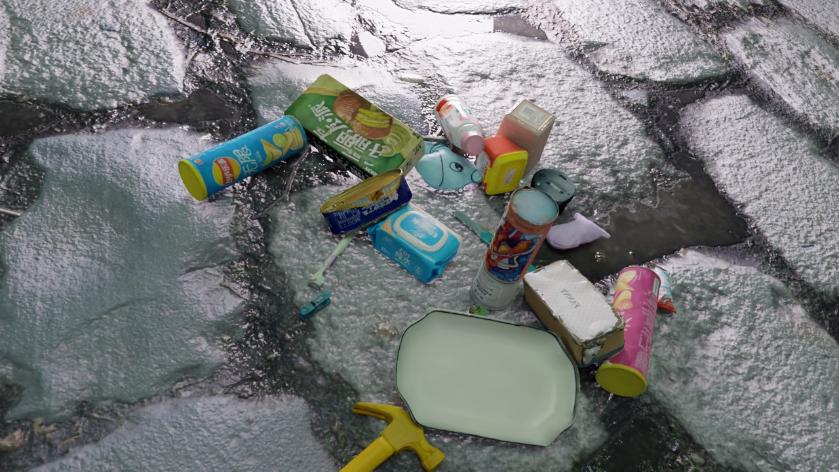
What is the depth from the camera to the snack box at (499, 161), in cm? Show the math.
Edges: (499, 135), (499, 194)
Real span parallel to the image plane ≈ 10.9 cm
Span in the image = 194 - 135 = 59 px
Focal length ≈ 600 px
Depth = focal length * real span / span in the image = 600 * 10.9 / 59 = 110.8 cm
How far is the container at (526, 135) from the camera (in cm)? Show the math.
Edges: (554, 120), (523, 172)
Real span parallel to the image plane ≈ 11.7 cm
Span in the image = sqrt((554 - 523)^2 + (172 - 120)^2) = 61 px
Depth = focal length * real span / span in the image = 600 * 11.7 / 61 = 115.1 cm
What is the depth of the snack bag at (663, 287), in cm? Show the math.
Edges: (659, 266), (667, 310)
Real span parallel to the image plane ≈ 7.6 cm
Span in the image = sqrt((667 - 659)^2 + (310 - 266)^2) = 45 px
Depth = focal length * real span / span in the image = 600 * 7.6 / 45 = 101.3 cm
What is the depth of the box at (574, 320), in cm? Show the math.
Edges: (536, 269), (611, 356)
Real span parallel to the image plane ≈ 17.4 cm
Span in the image = sqrt((611 - 536)^2 + (356 - 269)^2) = 115 px
Depth = focal length * real span / span in the image = 600 * 17.4 / 115 = 90.8 cm
